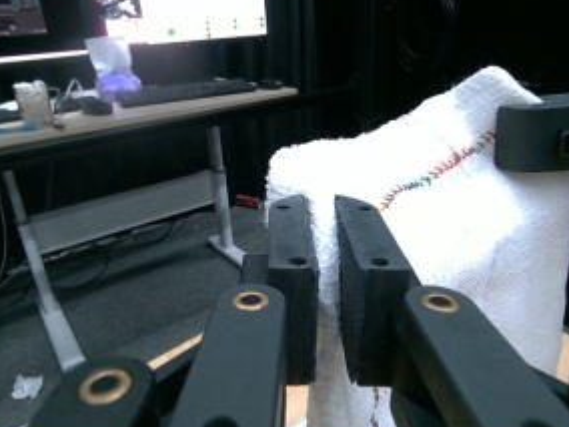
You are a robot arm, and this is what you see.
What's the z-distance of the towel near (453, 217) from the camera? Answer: 133 mm
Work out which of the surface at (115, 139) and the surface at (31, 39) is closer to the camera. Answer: The surface at (115, 139)
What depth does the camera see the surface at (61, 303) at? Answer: 1642 mm
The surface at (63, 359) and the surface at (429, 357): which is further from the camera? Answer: The surface at (63, 359)
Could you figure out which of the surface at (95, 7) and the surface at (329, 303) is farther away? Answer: The surface at (95, 7)
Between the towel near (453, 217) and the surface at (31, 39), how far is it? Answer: 1581 mm
